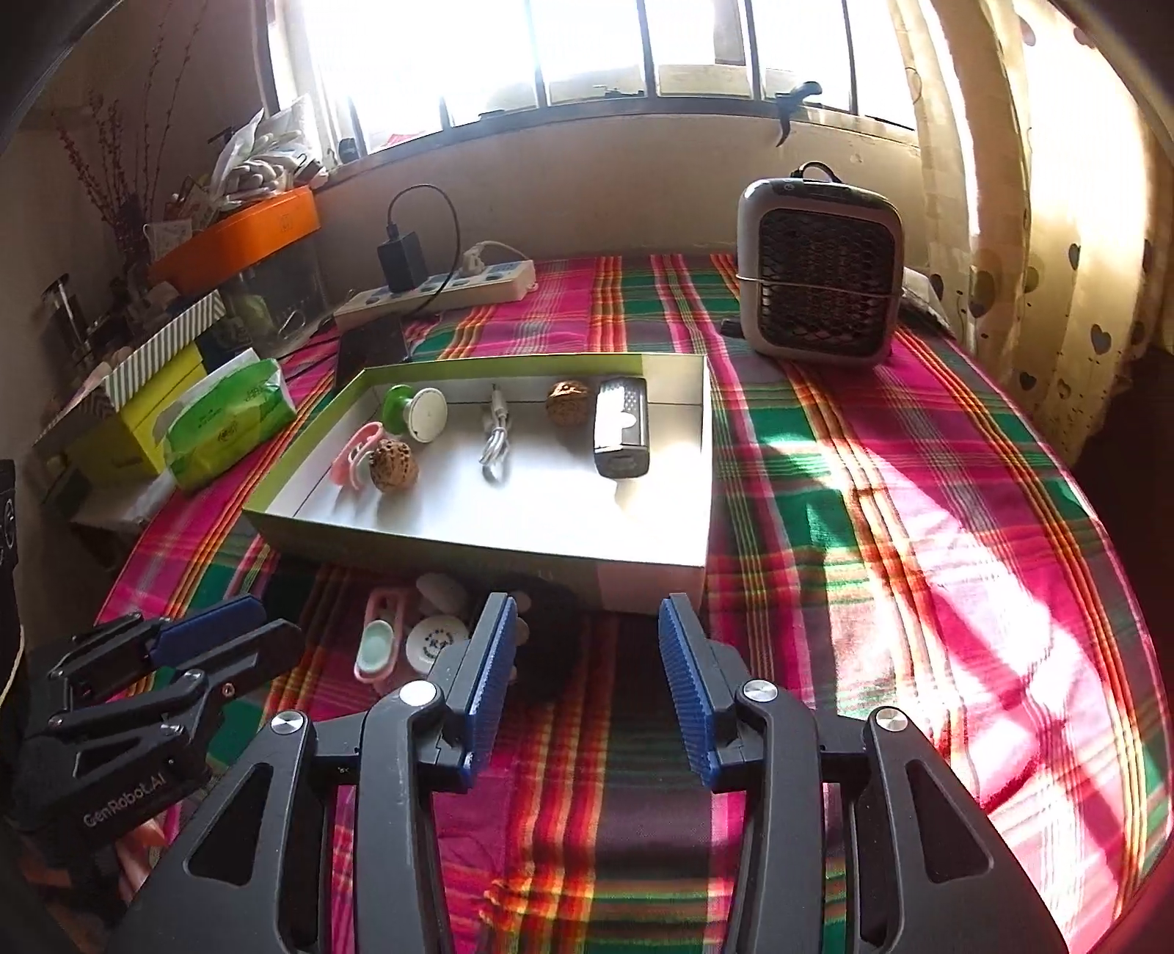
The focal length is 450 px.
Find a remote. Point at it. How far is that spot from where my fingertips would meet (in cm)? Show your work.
Where the fingertips would meet: at (588, 617), depth ≈ 12.9 cm
Remote: at (621, 402), depth ≈ 24.0 cm
Forward = object depth - fingertip depth = 24.0 - 12.9 = 11.1 cm
Right of the fingertips ≈ 1.9 cm
Down from the fingertips ≈ -8.5 cm
Straight-line distance = sqrt(forward^2 + right^2 + down^2) = sqrt(11.1^2 + 1.9^2 + (-8.5)^2) = 14.1 cm
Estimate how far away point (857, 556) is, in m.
0.178
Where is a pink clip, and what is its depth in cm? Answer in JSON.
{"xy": [344, 472], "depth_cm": 25.2}
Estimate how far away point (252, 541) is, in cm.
23.7
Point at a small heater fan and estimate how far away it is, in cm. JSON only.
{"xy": [821, 249], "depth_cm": 23.0}
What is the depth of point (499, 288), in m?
0.438
